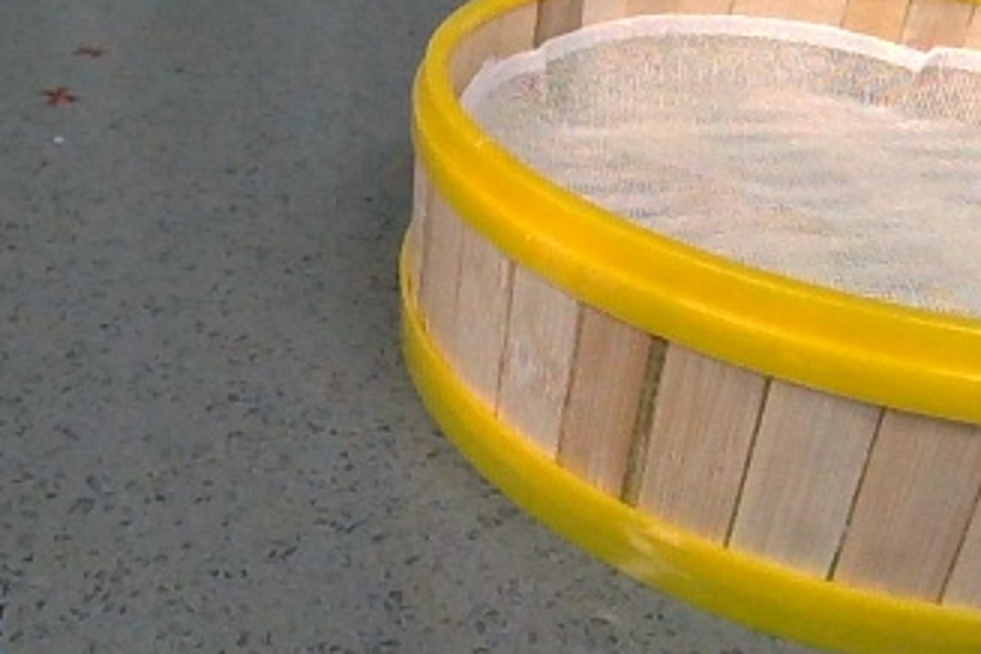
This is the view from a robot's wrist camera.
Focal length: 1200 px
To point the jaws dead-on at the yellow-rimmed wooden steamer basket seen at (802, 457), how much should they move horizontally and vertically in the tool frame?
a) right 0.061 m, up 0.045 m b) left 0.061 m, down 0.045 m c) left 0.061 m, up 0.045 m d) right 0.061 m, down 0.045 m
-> d
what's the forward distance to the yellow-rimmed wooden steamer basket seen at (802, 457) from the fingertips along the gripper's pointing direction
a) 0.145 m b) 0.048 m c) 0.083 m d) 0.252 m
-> c
